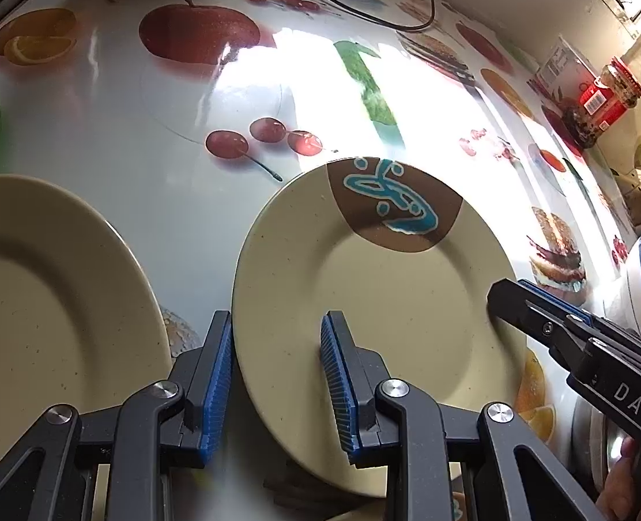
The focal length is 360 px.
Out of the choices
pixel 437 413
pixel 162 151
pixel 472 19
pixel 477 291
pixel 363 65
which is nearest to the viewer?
pixel 437 413

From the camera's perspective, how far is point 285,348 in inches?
4.68

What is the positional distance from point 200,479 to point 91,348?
0.199 ft

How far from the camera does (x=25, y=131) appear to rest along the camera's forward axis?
12.0 cm

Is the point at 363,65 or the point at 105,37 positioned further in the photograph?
the point at 363,65

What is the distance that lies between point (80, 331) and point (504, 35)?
2.242ft

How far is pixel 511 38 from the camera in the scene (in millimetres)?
469

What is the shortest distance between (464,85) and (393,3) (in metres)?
0.146

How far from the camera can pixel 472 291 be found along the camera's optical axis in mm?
167

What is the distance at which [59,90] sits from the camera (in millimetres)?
135

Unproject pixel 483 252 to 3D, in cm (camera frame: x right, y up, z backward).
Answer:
(8.5, 0.3, -17.0)

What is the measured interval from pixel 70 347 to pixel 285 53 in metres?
0.212

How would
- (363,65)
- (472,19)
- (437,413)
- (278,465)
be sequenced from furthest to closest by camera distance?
(472,19) → (363,65) → (278,465) → (437,413)

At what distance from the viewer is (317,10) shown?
251mm

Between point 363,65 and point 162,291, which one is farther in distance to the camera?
point 363,65

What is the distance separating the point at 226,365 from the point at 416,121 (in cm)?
20.2

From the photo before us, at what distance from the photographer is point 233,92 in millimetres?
176

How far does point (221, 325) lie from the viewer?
4.24 inches

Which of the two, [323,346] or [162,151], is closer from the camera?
[323,346]

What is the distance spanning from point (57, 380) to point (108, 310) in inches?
1.29

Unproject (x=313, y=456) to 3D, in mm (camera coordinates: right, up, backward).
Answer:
(0, -65, -105)

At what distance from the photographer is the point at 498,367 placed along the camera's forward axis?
0.152 metres

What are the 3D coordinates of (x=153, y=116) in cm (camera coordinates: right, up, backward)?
(-8.2, 7.1, -15.1)
